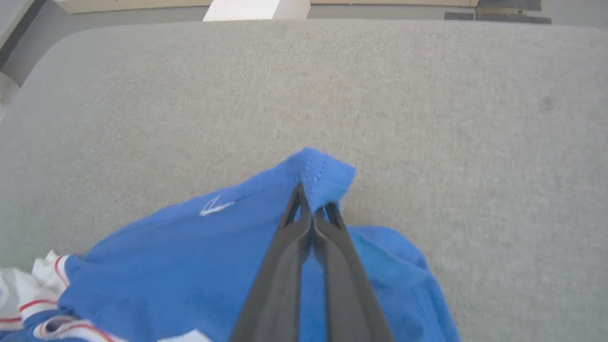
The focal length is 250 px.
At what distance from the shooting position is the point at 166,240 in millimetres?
217

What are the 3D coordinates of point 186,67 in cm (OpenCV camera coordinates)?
(-14.5, -12.7, 30.3)

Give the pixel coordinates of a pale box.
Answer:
(255, 0)

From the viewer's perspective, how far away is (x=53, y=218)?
0.909 feet

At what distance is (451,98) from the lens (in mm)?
209

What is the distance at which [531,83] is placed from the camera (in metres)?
0.20

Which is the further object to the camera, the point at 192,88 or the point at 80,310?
the point at 192,88

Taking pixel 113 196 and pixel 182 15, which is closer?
pixel 113 196

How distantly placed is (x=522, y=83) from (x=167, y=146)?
33.3cm

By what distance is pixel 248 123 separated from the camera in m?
0.25

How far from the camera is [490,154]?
0.18 meters

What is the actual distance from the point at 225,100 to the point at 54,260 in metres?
0.24

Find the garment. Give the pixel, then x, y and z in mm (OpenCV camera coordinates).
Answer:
(181,259), at (-102, 74, 209)

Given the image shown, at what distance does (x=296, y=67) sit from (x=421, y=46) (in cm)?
12.4

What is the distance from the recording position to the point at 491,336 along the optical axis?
0.15 metres

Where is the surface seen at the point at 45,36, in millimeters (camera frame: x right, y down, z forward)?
(-1391, -725, 1252)

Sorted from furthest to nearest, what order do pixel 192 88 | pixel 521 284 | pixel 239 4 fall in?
pixel 239 4, pixel 192 88, pixel 521 284

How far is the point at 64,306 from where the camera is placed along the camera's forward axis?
21.5 centimetres

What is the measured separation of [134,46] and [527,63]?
47.4 cm
